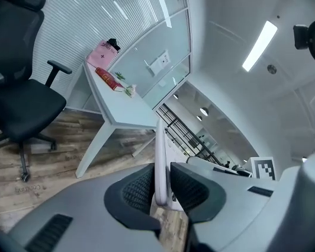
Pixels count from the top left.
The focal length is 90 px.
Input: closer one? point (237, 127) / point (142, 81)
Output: point (142, 81)
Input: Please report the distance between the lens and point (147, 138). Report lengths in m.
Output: 2.48
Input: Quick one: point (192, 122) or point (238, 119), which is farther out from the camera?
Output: point (192, 122)
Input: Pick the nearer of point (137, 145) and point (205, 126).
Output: point (137, 145)
